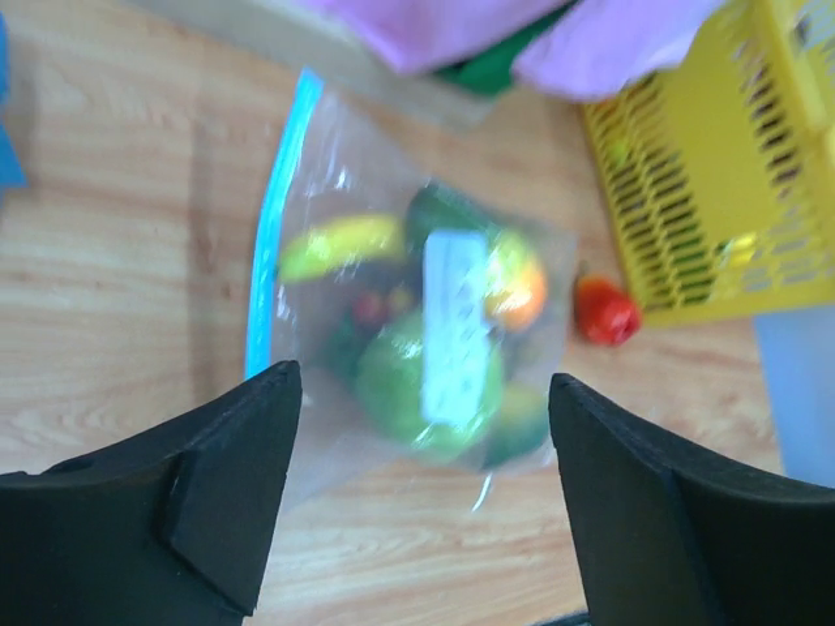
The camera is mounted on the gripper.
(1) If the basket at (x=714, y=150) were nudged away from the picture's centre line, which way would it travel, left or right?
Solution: right
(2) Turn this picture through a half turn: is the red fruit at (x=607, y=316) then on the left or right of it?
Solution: left
